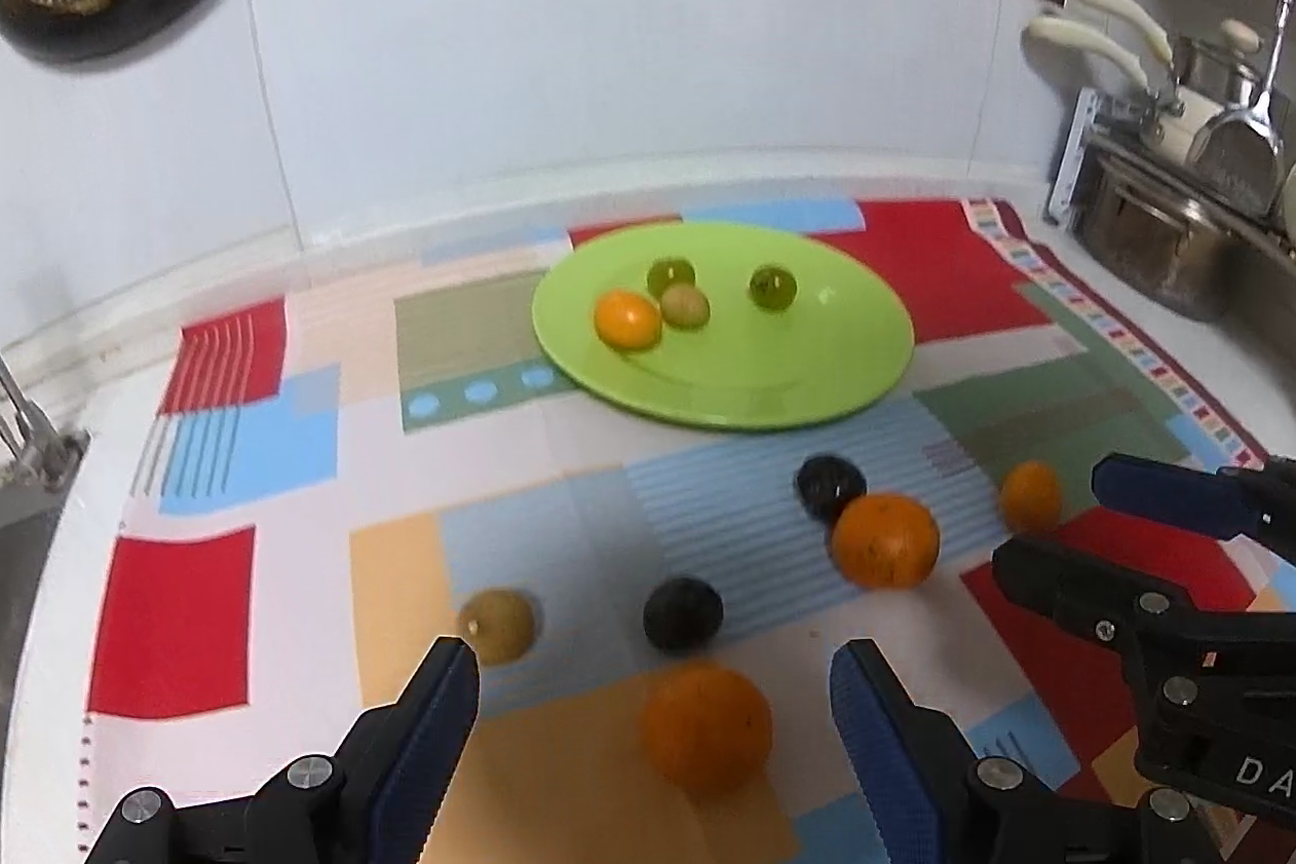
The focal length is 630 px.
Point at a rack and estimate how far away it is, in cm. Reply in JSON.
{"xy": [1071, 158], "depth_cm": 47.3}
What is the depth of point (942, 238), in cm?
46.2
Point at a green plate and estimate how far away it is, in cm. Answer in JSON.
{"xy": [825, 396], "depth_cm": 29.5}
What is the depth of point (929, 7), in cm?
36.6
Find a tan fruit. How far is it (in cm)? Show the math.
Pixel: (499, 624)
Edges: (491, 587), (506, 665)
Apparent span = sqrt((506 - 491)^2 + (665 - 587)^2) = 79 px
True span ≈ 2.7 cm
Distance = focal length * true span / apparent span = 630 * 2.7 / 79 = 21.5 cm
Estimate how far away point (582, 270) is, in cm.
37.0
